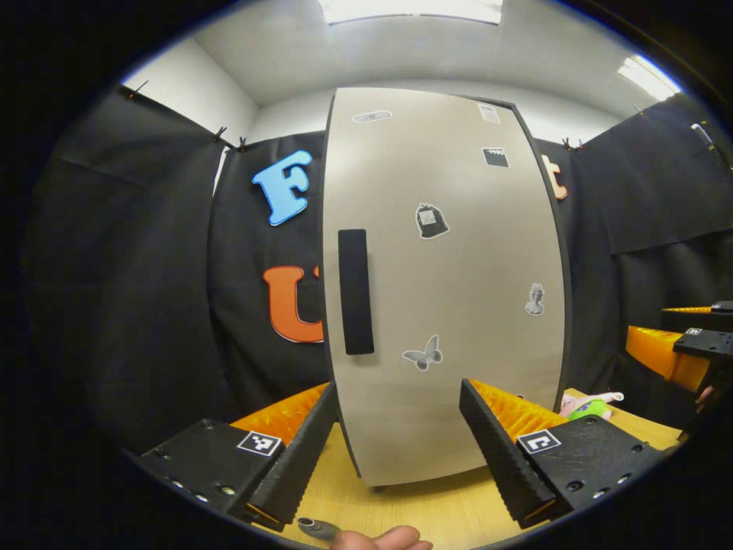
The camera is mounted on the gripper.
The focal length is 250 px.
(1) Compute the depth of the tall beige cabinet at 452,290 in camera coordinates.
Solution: 29.4 centimeters
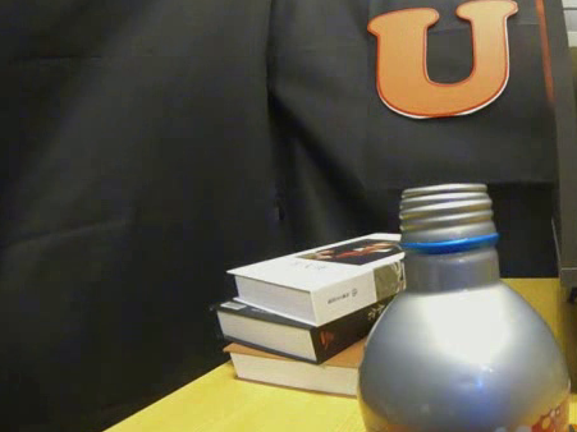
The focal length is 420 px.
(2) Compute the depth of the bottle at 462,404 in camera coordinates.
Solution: 7.8 centimeters
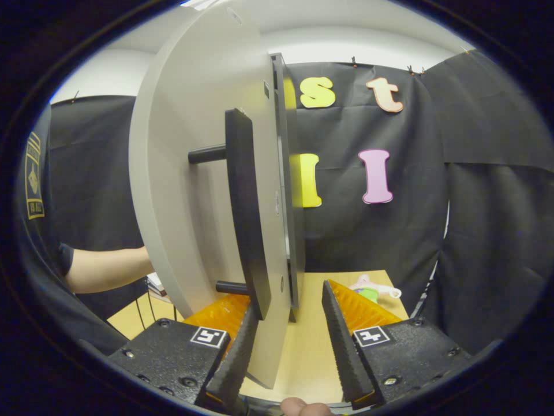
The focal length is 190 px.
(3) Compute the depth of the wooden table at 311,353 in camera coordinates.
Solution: 37.3 centimeters
